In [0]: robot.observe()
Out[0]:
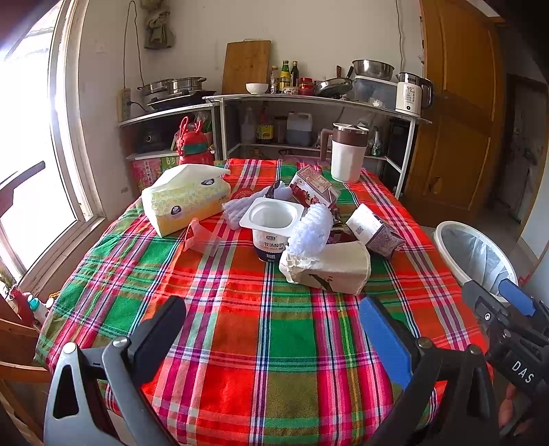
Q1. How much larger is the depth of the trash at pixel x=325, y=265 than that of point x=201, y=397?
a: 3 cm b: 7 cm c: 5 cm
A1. b

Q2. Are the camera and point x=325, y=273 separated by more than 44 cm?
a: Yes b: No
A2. b

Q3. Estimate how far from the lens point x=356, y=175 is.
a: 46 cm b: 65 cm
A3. a

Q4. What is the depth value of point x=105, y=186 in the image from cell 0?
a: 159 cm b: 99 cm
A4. b

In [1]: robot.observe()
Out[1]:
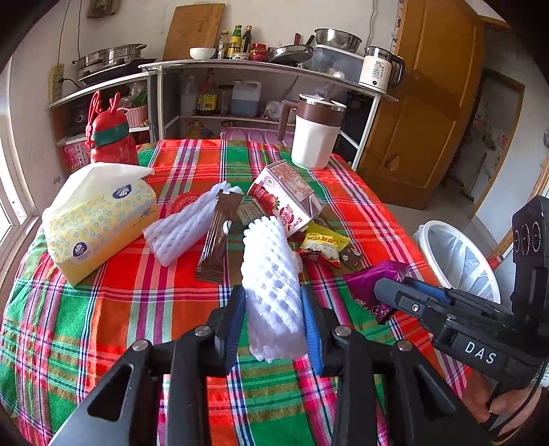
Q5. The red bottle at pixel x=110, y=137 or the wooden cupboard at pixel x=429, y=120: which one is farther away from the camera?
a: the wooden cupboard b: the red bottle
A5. a

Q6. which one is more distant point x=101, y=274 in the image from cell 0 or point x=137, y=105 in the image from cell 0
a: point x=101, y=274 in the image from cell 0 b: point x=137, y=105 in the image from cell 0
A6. b

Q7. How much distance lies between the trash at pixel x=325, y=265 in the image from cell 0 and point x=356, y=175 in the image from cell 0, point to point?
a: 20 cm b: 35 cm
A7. b

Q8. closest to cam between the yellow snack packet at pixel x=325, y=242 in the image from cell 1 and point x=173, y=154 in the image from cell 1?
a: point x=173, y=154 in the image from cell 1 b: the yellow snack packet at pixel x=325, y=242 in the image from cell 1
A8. b

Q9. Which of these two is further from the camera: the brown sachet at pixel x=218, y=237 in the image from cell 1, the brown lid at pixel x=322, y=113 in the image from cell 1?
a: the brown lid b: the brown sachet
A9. a

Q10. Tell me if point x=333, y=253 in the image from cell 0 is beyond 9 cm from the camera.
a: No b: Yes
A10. b

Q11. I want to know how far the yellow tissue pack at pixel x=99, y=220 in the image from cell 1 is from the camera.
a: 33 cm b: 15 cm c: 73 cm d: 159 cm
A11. b

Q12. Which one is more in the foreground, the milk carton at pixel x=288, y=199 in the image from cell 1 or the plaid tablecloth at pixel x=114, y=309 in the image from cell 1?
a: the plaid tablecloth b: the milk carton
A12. a

